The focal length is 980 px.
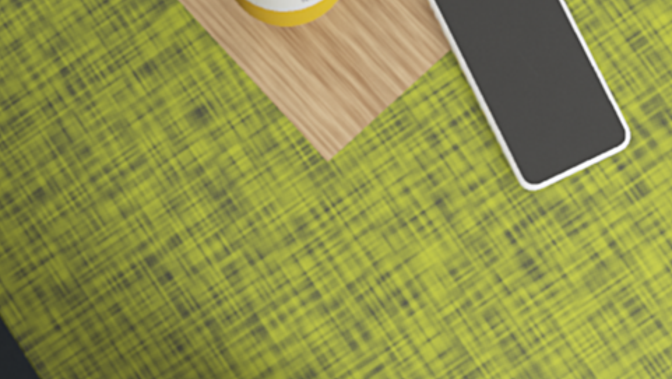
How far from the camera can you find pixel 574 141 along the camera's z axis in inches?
22.76

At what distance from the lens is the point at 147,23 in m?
0.585

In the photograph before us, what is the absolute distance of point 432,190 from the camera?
58.3 centimetres

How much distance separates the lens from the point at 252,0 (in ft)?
1.772

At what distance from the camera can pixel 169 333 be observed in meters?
0.575

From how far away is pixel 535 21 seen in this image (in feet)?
1.907

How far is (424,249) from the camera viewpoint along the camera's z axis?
0.581 m
